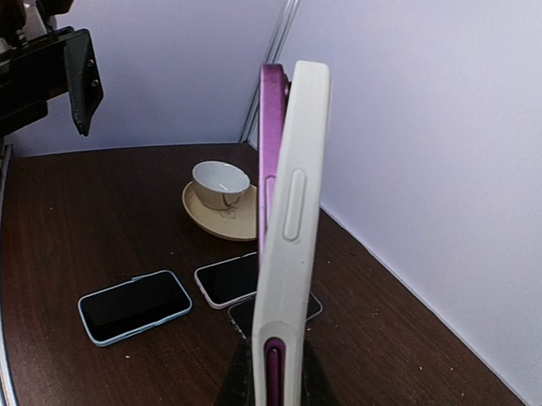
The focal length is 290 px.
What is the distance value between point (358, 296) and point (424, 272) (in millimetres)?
188

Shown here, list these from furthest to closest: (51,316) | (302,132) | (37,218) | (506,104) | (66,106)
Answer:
1. (66,106)
2. (506,104)
3. (37,218)
4. (51,316)
5. (302,132)

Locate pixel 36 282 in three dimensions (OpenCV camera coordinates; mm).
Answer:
(-335, 115, 296)

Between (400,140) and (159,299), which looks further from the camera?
(400,140)

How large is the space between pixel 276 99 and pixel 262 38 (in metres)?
0.834

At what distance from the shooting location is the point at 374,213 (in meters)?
0.656

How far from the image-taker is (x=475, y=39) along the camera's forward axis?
423mm

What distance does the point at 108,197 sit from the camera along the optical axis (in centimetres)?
49.2

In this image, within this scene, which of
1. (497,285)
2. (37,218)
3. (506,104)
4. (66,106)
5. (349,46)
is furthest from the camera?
(349,46)

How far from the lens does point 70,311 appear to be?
11.46 inches

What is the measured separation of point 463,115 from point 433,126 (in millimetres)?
73

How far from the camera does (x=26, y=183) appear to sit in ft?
1.388

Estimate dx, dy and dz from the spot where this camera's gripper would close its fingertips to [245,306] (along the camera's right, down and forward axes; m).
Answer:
(-0.046, 0.101, 0.310)

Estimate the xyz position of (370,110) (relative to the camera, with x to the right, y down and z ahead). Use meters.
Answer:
(0.226, -0.214, 0.632)

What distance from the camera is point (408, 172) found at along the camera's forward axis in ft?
1.915

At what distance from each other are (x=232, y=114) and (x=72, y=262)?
0.670 meters

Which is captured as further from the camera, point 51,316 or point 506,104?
point 506,104

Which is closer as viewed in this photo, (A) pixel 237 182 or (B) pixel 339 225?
(A) pixel 237 182

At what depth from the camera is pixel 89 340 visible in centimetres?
27.5

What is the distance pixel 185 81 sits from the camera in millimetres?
710

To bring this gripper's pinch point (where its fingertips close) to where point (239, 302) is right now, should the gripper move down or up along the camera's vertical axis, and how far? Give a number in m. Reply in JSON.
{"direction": "down", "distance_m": 0.096}

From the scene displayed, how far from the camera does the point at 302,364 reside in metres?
0.065

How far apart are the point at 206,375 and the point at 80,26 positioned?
0.698 meters

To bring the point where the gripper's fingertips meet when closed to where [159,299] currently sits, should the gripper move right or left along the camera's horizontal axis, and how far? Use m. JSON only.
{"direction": "left", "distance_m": 0.160}

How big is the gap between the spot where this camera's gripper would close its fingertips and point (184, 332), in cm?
30.2

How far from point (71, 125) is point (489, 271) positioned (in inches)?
38.88

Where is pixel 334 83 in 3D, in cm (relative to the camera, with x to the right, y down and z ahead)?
(15.5, -30.4, 69.1)
